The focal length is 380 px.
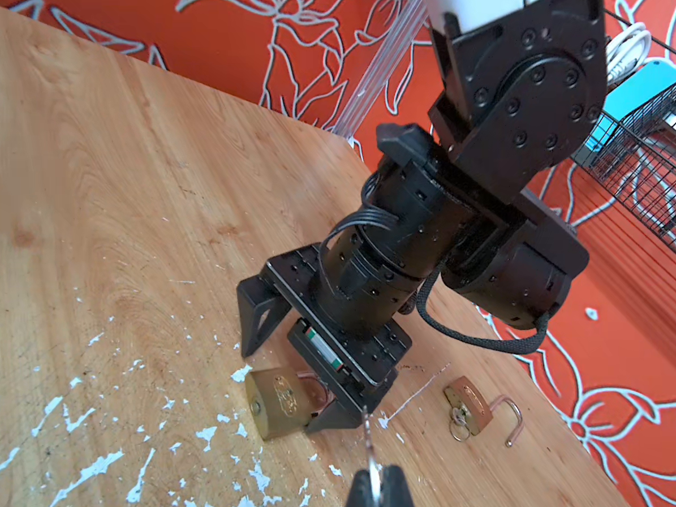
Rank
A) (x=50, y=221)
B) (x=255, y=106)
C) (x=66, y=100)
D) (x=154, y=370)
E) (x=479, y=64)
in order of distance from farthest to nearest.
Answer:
(x=255, y=106) → (x=66, y=100) → (x=50, y=221) → (x=154, y=370) → (x=479, y=64)

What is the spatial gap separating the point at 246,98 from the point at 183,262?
19.84 inches

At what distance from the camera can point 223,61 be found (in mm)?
700

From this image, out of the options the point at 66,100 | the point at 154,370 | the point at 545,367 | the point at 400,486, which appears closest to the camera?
the point at 400,486

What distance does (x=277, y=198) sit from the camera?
53.4 centimetres

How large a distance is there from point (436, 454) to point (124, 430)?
269 millimetres

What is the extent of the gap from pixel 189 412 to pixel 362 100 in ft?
2.515

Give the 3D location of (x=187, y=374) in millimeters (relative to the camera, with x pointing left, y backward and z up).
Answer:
(107, -286, -83)

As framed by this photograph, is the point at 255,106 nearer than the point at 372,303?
No

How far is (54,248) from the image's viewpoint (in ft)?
0.992

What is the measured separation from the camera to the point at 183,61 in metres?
0.670

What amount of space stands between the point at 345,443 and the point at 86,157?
342 millimetres

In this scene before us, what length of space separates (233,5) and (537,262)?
64.2 centimetres

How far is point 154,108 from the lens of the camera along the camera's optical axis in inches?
20.35

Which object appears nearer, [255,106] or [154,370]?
[154,370]

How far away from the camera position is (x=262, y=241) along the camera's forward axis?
1.465 feet

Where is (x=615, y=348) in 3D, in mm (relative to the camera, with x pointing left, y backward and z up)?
(-426, -536, -136)

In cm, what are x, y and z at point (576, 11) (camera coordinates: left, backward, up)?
(-8.7, -13.3, 8.2)

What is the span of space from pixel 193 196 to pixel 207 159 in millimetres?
88

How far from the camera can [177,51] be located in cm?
65.6

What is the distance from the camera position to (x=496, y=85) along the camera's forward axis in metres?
0.146

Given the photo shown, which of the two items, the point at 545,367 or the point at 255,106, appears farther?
the point at 255,106

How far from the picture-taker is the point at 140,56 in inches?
25.04
